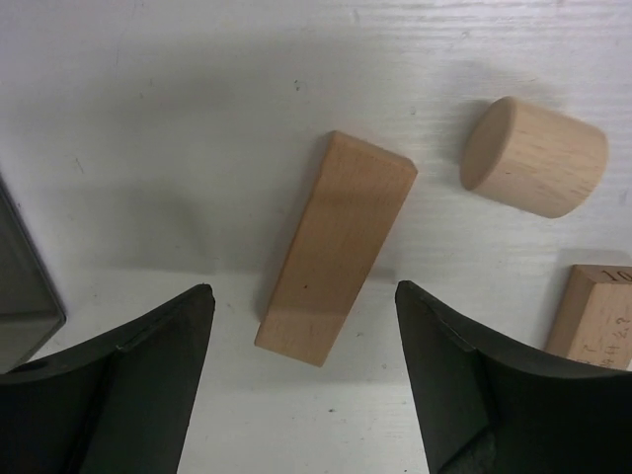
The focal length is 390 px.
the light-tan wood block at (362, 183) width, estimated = 30 mm
